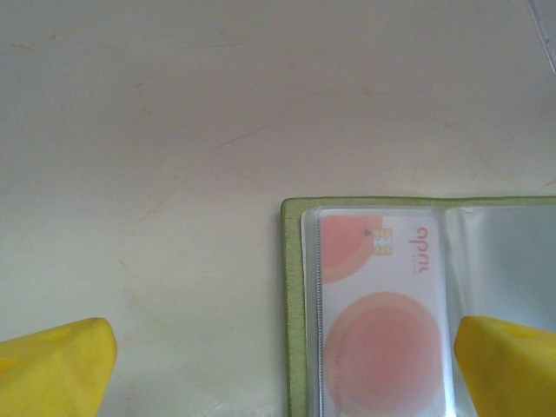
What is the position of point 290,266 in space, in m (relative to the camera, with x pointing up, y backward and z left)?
(-0.025, -0.145, -0.005)

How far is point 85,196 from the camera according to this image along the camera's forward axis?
0.474 ft

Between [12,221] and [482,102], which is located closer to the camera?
[12,221]

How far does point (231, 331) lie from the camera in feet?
0.484

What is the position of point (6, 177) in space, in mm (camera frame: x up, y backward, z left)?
(13, -141, 113)

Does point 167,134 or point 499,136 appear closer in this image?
point 167,134

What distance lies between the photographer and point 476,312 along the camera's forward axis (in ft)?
0.526

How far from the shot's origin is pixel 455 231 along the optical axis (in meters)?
0.162

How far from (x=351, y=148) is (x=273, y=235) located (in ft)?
0.185

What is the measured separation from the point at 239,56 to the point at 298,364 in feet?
0.459

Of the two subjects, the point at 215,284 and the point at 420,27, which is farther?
the point at 420,27

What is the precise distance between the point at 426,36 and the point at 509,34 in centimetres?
4.9

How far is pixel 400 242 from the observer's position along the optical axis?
0.489 ft

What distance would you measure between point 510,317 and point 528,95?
0.387 ft

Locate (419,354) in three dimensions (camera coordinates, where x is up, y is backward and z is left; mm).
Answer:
(-63, -147, -61)

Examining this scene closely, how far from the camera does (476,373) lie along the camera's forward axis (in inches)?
3.32

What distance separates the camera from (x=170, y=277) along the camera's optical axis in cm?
14.6

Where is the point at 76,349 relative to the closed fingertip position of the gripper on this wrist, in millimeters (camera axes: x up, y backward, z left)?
(2, 14, 49)

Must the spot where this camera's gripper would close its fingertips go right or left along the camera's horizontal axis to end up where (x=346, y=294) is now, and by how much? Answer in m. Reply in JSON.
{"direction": "right", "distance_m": 0.027}

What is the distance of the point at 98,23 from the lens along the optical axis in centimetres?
15.3

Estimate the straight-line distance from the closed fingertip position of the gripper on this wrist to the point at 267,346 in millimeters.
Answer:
61

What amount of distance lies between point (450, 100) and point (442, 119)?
12 millimetres

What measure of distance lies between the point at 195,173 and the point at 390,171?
93 millimetres

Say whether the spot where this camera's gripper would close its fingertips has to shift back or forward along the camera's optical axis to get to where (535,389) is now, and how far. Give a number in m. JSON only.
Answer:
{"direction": "back", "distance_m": 0.028}

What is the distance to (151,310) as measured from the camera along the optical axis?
144 mm
